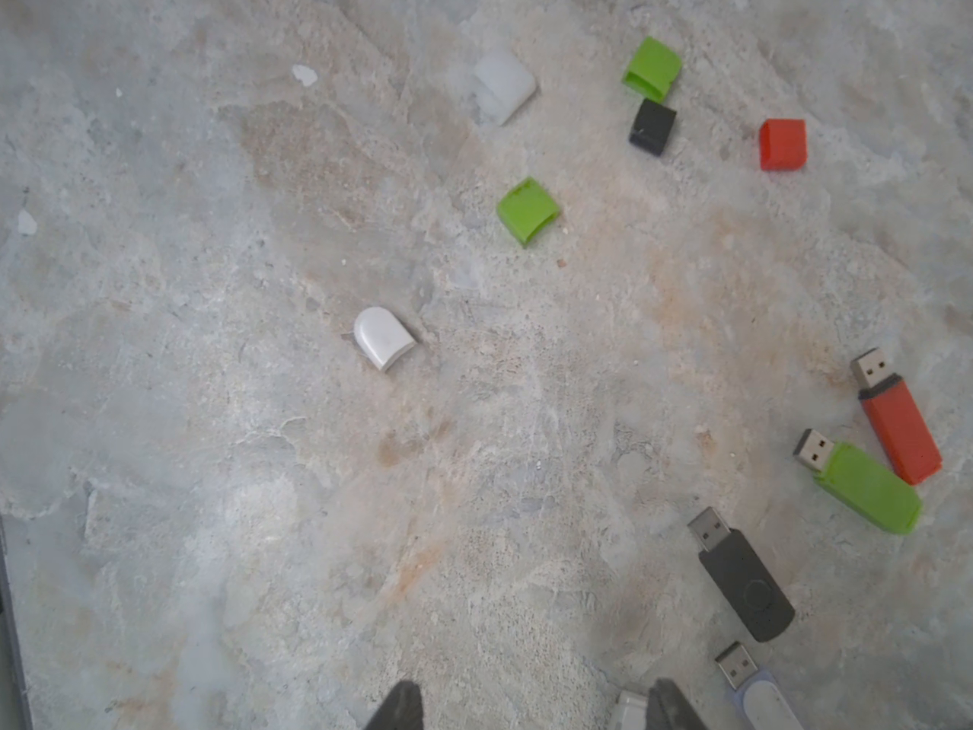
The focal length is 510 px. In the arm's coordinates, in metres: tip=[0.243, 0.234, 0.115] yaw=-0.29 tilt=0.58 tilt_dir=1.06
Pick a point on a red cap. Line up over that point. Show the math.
Red cap: at (783, 142)
Where the gripper would land: (495, 580)
Error right in the image ≈ 0.117 m
Error up in the image ≈ 0.166 m
Image right, in the arm's axes = (cos(yaw), sin(yaw)) = (cos(-0.29), sin(-0.29)) = (0.958, -0.286)
Image up, in the arm's axes = (-sin(yaw), cos(yaw)) = (0.286, 0.958)
Move = error right * image right + error up * image up = 0.117 * (0.958, -0.286) + 0.166 * (0.286, 0.958) = (0.160, 0.126) m
Goal = tip + move = (0.243, 0.234) + (0.160, 0.126) = (0.403, 0.360) m
Length of the move = sqrt(0.160^2 + 0.126^2) = 0.204 m
Already lined up (within 0.02 m)? 0.204 >= 0.02, so no
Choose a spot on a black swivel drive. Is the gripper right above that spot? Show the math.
Black swivel drive: at (742, 580)
Where the gripper would land: (495, 580)
Error right in the image ≈ 0.097 m
Error up in the image ≈ 0.000 m
Image right, in the arm's axes = (cos(yaw), sin(yaw)) = (cos(-0.29), sin(-0.29)) = (0.958, -0.286)
Image up, in the arm's axes = (-sin(yaw), cos(yaw)) = (0.286, 0.958)
Move = error right * image right + error up * image up = 0.097 * (0.958, -0.286) + 0.000 * (0.286, 0.958) = (0.093, -0.028) m
Goal = tip + move = (0.243, 0.234) + (0.093, -0.028) = (0.336, 0.206) m
Length of the move = sqrt(0.093^2 + (-0.028)^2) = 0.097 m
Lined up (within 0.02 m)? 0.097 >= 0.02, so no
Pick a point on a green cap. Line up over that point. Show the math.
Green cap: at (527, 211)
Where the gripper would land: (495, 580)
Error right in the image ≈ 0.010 m
Error up in the image ≈ 0.134 m
Image right, in the arm's axes = (cos(yaw), sin(yaw)) = (cos(-0.29), sin(-0.29)) = (0.958, -0.286)
Image up, in the arm's axes = (-sin(yaw), cos(yaw)) = (0.286, 0.958)
Move = error right * image right + error up * image up = 0.010 * (0.958, -0.286) + 0.134 * (0.286, 0.958) = (0.048, 0.126) m
Goal = tip + move = (0.243, 0.234) + (0.048, 0.126) = (0.291, 0.360) m
Length of the move = sqrt(0.048^2 + 0.126^2) = 0.135 m
Already lined up (within 0.02 m)? 0.135 >= 0.02, so no
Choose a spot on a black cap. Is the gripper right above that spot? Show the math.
Black cap: at (652, 126)
Where the gripper would land: (495, 580)
Error right in the image ≈ 0.060 m
Error up in the image ≈ 0.169 m
Image right, in the arm's axes = (cos(yaw), sin(yaw)) = (cos(-0.29), sin(-0.29)) = (0.958, -0.286)
Image up, in the arm's axes = (-sin(yaw), cos(yaw)) = (0.286, 0.958)
Move = error right * image right + error up * image up = 0.060 * (0.958, -0.286) + 0.169 * (0.286, 0.958) = (0.106, 0.145) m
Goal = tip + move = (0.243, 0.234) + (0.106, 0.145) = (0.349, 0.379) m
Length of the move = sqrt(0.106^2 + 0.145^2) = 0.180 m
Lined up (within 0.02 m)? 0.180 >= 0.02, so no
